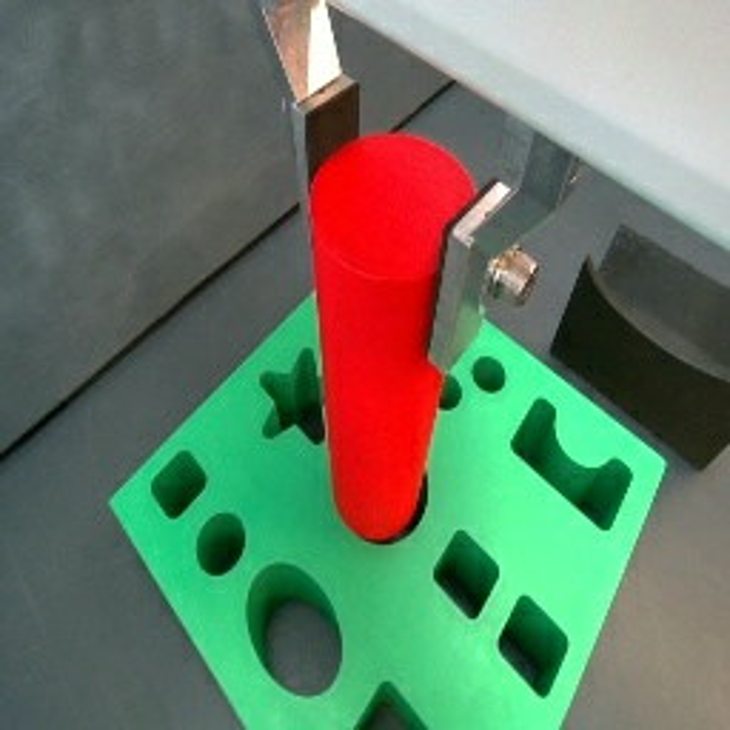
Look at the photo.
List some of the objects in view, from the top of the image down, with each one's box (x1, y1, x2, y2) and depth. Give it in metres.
black curved block: [550, 228, 730, 468], 0.363 m
green shape sorting board: [111, 299, 664, 730], 0.221 m

